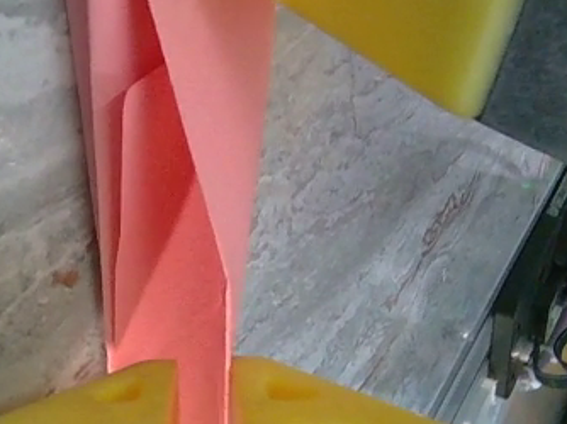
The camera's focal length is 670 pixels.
### Find the distance between the paper at (172,36) and the camera. Roughly is fine.
9 cm

### vertical offset, wrist-cam image, gripper line to the paper at (172,36)
Roughly is fine.
5 cm up

